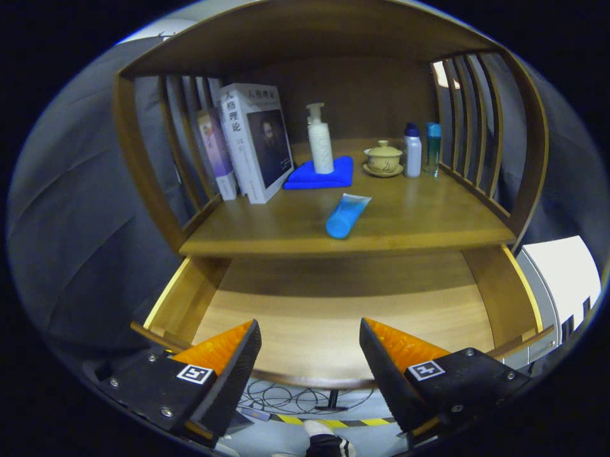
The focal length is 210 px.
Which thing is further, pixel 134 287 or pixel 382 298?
pixel 134 287

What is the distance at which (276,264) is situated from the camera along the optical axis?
0.41 metres

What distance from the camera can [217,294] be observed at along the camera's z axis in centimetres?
35.7

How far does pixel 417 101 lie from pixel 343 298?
0.54m

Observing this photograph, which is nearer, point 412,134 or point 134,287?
point 412,134

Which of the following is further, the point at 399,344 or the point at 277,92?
the point at 277,92

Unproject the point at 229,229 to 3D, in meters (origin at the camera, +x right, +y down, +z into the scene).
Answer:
(-0.122, 0.001, 0.320)

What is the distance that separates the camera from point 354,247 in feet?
0.78

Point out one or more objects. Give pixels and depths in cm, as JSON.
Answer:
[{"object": "white pump bottle", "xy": [319, 140], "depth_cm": 39.1}, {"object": "countertop", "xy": [433, 219], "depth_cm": 25.6}, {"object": "folded blue cloth", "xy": [321, 181], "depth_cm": 39.6}, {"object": "blue tube", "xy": [347, 215], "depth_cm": 24.7}, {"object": "lidded cup", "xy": [384, 157], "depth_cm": 36.9}, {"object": "open drawer", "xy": [338, 324], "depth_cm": 27.6}]

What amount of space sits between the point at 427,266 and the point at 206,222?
417mm

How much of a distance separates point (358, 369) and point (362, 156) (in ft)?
1.72

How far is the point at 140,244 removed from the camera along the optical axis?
71.0cm

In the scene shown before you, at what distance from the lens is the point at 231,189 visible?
16.28 inches

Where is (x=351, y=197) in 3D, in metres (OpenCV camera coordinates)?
(0.077, -0.060, 0.335)

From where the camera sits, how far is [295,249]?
0.25 meters

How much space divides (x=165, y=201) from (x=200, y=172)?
0.11 metres

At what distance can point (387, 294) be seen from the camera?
30.1 centimetres

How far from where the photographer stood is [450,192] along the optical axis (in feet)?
1.04
